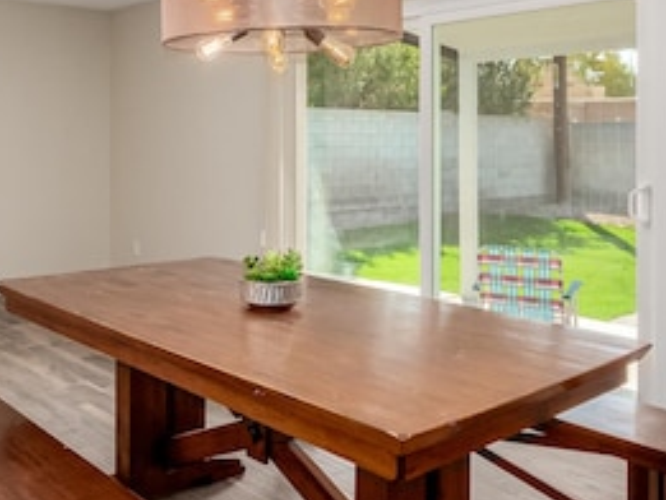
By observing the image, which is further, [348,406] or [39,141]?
[39,141]

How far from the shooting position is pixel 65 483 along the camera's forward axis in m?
2.04

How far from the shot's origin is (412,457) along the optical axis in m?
1.51

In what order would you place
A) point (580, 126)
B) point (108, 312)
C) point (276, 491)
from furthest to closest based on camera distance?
1. point (580, 126)
2. point (276, 491)
3. point (108, 312)

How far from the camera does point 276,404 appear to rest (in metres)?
1.71

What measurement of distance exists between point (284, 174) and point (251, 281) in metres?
2.71

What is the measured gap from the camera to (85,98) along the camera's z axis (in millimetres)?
6677

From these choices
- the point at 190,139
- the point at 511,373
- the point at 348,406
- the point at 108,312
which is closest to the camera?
the point at 348,406

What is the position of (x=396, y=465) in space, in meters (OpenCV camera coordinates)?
(0.10, 0.38, 1.49)

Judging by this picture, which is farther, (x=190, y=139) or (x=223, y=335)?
(x=190, y=139)

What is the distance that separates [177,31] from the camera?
2.18 meters

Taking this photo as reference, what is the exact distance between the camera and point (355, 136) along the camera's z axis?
16.3 ft

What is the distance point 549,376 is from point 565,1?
242cm

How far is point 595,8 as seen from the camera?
370 cm

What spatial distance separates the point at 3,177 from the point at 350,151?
3147mm

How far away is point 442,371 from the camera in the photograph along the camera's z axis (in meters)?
1.91

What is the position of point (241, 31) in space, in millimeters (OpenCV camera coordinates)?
(-258, -610, 2081)

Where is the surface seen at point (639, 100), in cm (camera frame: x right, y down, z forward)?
(135, -69, 360)

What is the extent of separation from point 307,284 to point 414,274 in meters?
1.77

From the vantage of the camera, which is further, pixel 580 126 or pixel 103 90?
pixel 103 90

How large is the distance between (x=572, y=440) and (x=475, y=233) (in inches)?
76.5

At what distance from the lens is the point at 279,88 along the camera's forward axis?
5164 millimetres

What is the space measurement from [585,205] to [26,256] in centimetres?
462
